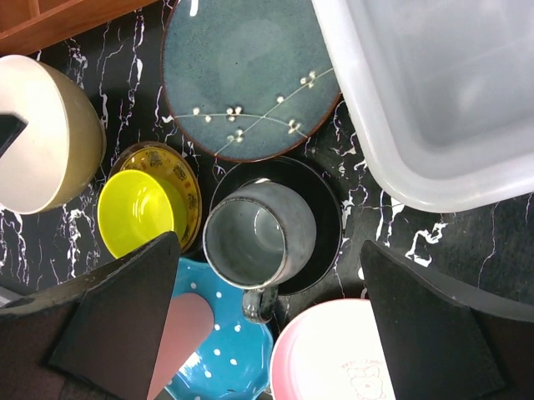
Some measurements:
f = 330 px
- Where is the grey ceramic mug located with respect to the camera? Answer as x, y, z in cm, with axes x right, y down, z forward.
= -1.1, 3.1, 36.2
